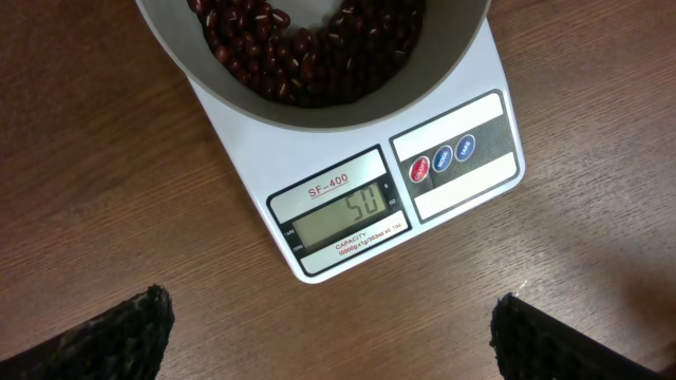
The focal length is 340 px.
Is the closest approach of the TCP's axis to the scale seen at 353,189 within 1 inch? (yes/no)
Yes
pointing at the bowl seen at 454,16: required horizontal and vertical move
Depth aside, aligning with the bowl seen at 454,16 needs a move of 1.9 inches to the right and 2.9 inches up.
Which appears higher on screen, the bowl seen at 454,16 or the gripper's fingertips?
The bowl seen at 454,16 is higher in the photo.
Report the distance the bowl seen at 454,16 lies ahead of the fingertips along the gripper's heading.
The gripper's remaining advance to be level with the bowl seen at 454,16 is 3.3 inches.
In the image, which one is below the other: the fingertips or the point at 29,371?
The point at 29,371 appears below the fingertips in the image.
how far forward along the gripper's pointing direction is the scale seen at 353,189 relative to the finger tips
Along the gripper's pointing direction, the scale seen at 353,189 lies ahead of the fingertips by 3.9 inches.
